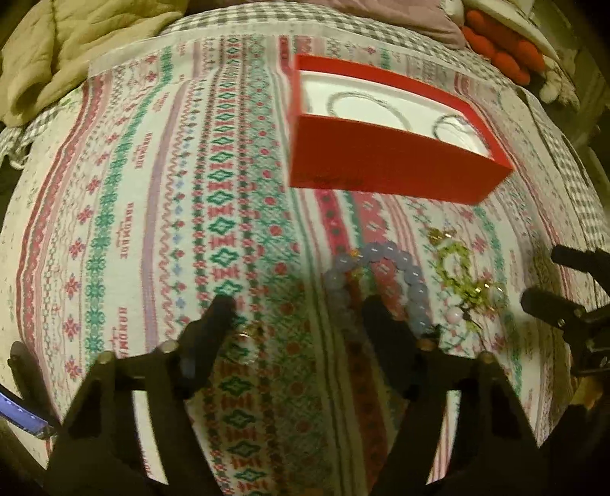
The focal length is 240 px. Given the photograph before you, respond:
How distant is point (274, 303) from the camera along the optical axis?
12.0 centimetres

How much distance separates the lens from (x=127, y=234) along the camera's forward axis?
12.4 cm

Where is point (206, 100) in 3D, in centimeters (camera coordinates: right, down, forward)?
(-8.3, -13.1, 18.0)

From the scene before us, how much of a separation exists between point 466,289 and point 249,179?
17.0cm

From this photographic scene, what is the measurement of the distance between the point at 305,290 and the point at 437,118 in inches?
7.33

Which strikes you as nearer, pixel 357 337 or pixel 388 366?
pixel 388 366

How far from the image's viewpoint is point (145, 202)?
0.133 metres

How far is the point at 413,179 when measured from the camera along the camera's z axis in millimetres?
143

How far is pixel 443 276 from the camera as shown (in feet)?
0.446

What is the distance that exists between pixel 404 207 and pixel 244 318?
129mm

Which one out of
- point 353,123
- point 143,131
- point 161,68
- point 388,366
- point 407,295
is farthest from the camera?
point 161,68

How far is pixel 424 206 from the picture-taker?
0.515 ft

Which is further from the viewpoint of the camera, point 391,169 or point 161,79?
point 161,79

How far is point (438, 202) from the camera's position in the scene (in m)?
0.162

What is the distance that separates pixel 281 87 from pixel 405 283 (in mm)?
209

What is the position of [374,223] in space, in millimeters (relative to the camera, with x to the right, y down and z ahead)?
(51, -11, 147)

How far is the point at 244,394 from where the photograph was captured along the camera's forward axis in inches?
3.80

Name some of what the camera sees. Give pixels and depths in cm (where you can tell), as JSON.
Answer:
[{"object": "bed cloth", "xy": [153, 191], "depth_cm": 13.6}, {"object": "blue bead bracelet", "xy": [381, 275]}]
